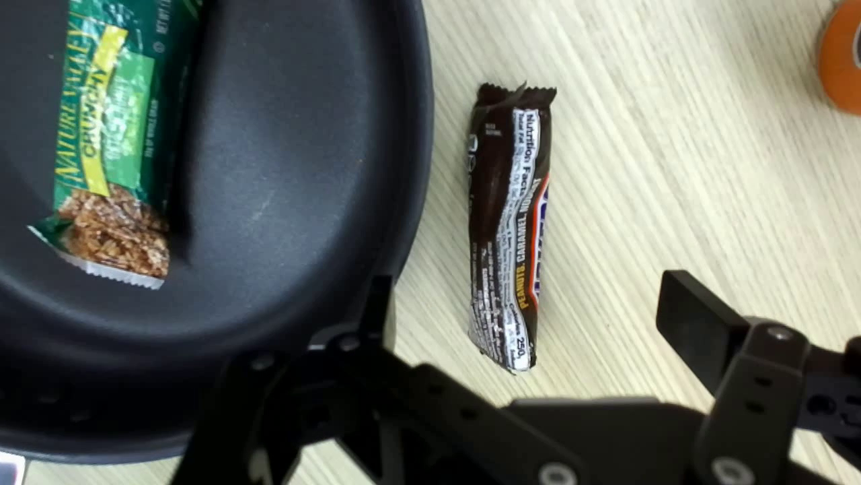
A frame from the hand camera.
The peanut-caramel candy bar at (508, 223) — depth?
Maybe 205 millimeters.
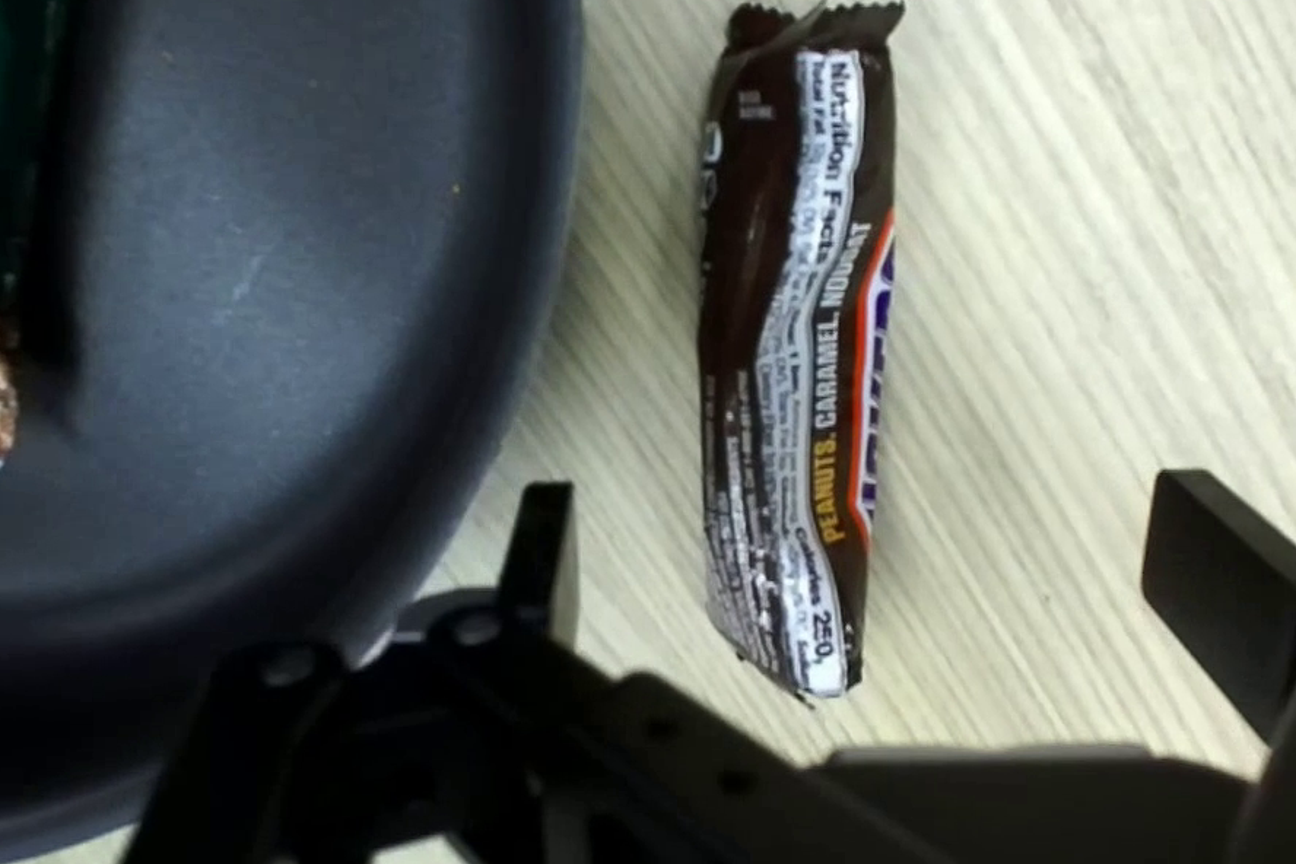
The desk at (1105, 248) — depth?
Maybe 199 millimeters.
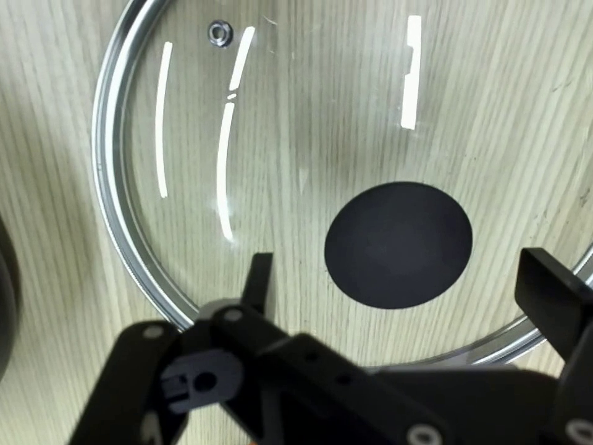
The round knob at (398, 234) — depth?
Maybe 173 millimeters.
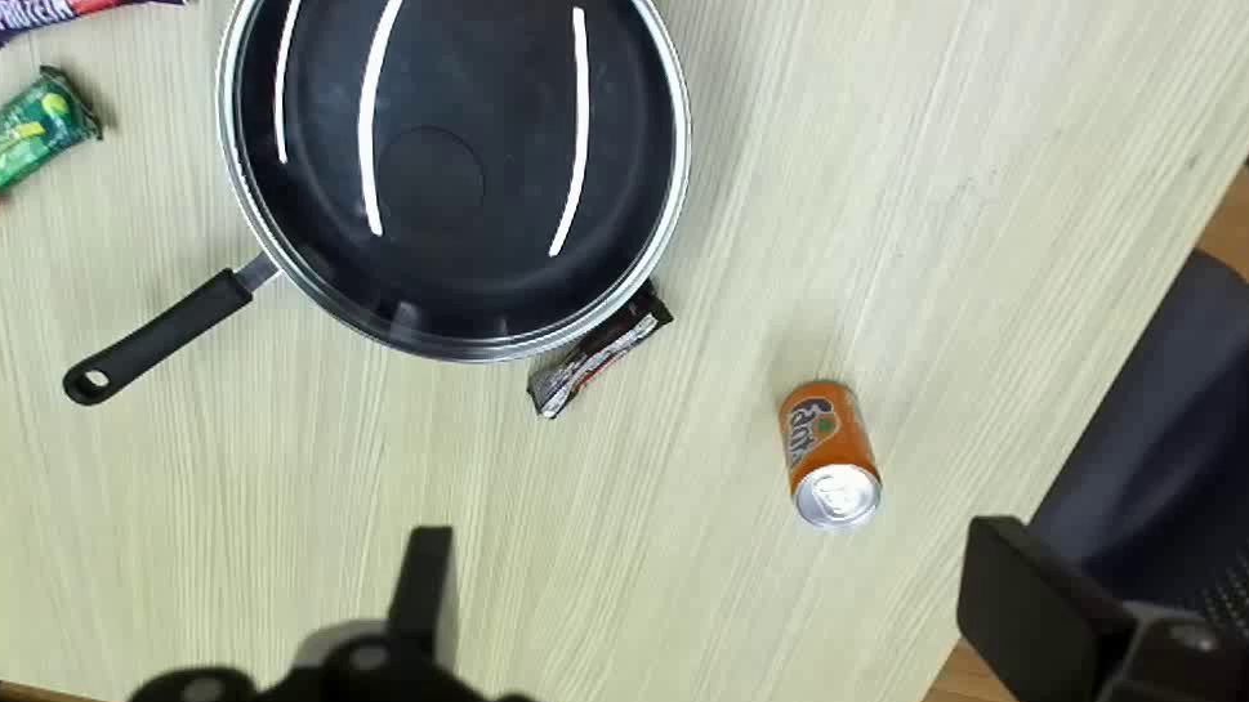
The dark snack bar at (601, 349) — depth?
Maybe 655 millimeters.
